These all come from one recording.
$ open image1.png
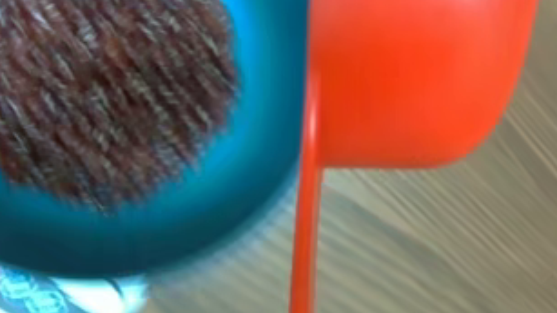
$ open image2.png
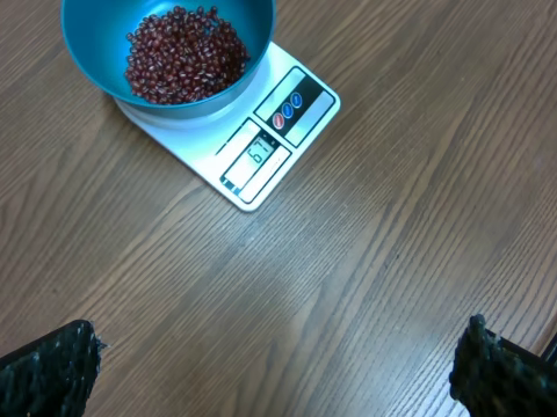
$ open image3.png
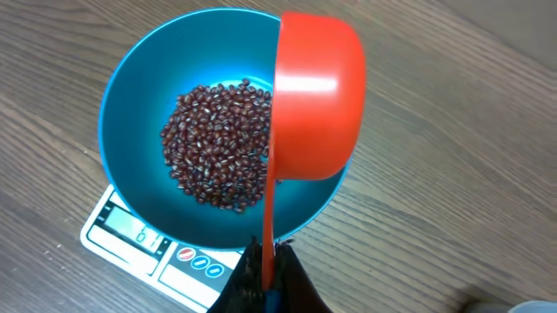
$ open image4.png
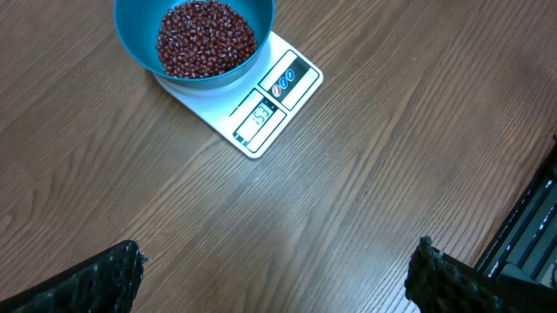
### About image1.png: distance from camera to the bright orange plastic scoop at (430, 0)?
8.8 centimetres.

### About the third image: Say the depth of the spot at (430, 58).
32.7 centimetres.

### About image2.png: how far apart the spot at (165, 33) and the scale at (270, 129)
12.9 centimetres.

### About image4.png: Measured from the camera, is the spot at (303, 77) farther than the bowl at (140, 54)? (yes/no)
Yes.

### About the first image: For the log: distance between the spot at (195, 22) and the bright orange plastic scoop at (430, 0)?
19.2 centimetres.

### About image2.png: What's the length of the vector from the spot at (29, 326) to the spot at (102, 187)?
14.3 centimetres.

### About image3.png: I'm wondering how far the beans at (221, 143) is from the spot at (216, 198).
4.4 centimetres.

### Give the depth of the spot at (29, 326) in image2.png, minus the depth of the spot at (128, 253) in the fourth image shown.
25.6 centimetres.

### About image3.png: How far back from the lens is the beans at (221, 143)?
22.9 centimetres.

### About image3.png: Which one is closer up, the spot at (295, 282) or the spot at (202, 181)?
The spot at (295, 282).

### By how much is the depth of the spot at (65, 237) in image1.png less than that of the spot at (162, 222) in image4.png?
11.3 centimetres.

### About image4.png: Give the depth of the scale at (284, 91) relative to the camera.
37.3 centimetres.

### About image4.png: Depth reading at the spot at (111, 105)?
37.7 centimetres.

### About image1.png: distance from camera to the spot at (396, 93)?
9.3 centimetres.

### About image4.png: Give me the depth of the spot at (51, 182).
35.6 centimetres.

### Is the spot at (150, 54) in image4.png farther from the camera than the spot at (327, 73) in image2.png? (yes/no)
No.

